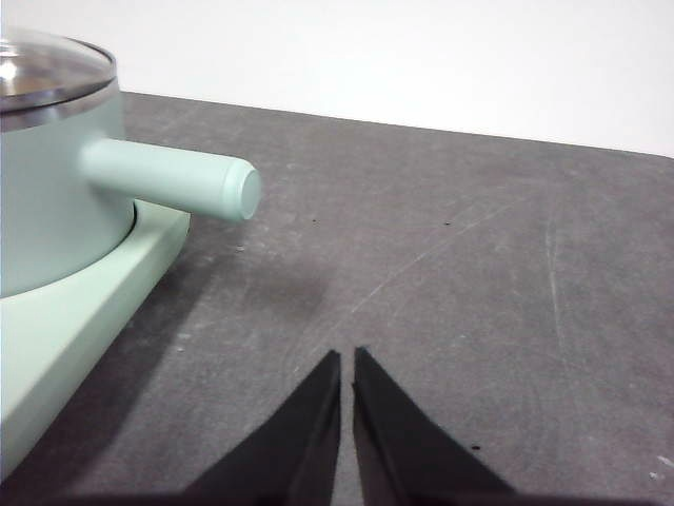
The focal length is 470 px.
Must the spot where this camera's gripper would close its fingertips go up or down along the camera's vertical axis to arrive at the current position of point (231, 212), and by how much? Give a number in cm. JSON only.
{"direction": "up", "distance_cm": 4.8}

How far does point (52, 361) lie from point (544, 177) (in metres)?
0.547

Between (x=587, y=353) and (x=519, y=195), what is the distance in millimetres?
251

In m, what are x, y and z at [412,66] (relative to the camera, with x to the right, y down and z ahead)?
(0.094, -0.259, 0.669)

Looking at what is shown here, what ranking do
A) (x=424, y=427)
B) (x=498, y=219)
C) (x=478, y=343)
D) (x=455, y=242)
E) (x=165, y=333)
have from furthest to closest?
(x=498, y=219) → (x=455, y=242) → (x=478, y=343) → (x=165, y=333) → (x=424, y=427)

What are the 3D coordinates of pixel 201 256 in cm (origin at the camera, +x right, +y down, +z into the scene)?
(-11.3, 0.4, 37.3)

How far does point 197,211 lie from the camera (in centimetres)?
23.5

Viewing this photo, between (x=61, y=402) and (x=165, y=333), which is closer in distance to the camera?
(x=61, y=402)

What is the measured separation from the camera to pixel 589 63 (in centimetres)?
64.4

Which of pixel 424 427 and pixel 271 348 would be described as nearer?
pixel 424 427

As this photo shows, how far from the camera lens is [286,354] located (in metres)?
0.293

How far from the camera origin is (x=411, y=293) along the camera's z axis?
35.9cm

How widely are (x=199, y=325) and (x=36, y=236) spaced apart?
110 millimetres

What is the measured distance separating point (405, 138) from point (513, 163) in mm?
147

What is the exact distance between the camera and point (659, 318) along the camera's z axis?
36.2 centimetres

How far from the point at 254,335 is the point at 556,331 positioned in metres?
0.210

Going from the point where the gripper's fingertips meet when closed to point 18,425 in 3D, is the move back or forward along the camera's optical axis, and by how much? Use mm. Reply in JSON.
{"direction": "forward", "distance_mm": 60}

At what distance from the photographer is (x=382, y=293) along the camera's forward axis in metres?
0.355

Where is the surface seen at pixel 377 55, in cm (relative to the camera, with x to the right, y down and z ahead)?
(4.5, -27.4, 66.5)

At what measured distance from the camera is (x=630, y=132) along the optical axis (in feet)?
2.245

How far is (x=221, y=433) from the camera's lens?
0.243 m

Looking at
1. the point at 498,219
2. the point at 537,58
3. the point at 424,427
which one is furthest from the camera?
the point at 537,58

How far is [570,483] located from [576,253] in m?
0.247

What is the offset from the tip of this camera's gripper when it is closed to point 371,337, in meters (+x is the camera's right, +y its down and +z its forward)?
(0.016, 0.028, 0.190)

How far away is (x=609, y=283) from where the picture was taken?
39.7 centimetres

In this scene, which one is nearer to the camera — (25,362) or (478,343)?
(25,362)

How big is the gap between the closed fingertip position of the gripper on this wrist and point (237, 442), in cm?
14.5
